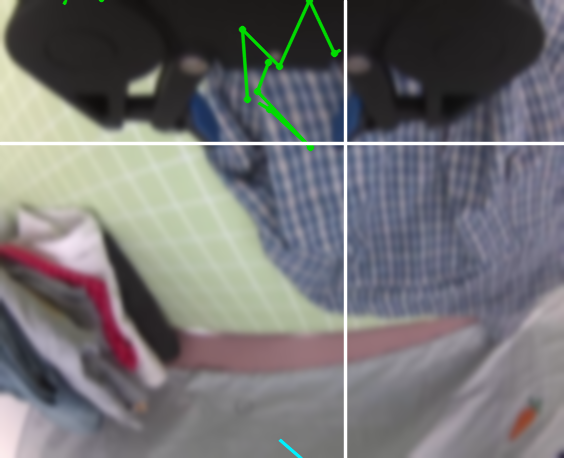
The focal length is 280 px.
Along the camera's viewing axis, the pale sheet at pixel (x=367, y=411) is 0.319 metres out.
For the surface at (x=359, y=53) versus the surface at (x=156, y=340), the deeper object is the surface at (x=156, y=340).
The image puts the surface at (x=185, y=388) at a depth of 0.412 metres.
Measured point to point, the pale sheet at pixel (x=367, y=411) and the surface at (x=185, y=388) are 0.307 metres apart.
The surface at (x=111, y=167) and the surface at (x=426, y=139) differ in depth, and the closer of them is the surface at (x=426, y=139).
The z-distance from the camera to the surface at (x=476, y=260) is 0.217 metres.
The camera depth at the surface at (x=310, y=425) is 0.328 metres.
